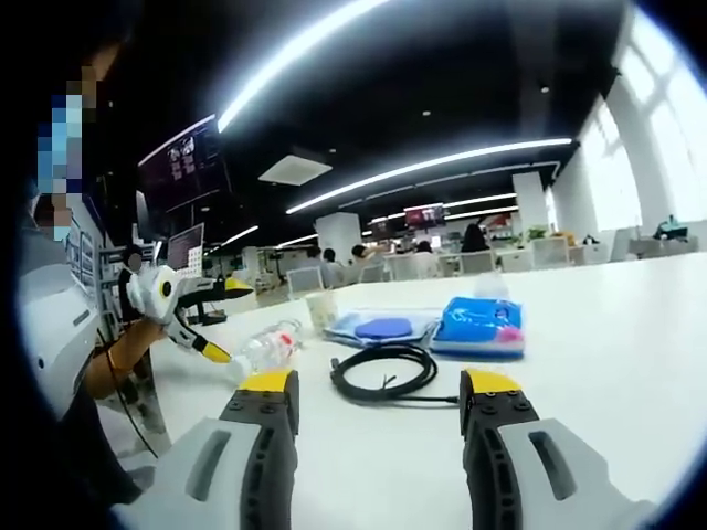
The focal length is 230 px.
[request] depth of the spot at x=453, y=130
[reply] 3.05 m.
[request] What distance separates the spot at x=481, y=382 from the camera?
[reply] 0.09 m.
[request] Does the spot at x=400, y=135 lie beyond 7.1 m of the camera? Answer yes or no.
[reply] No.
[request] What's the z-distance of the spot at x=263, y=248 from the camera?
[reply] 5.00 m.
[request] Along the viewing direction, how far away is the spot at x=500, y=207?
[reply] 4.63 m.
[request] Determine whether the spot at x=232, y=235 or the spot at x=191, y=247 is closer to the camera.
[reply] The spot at x=191, y=247.
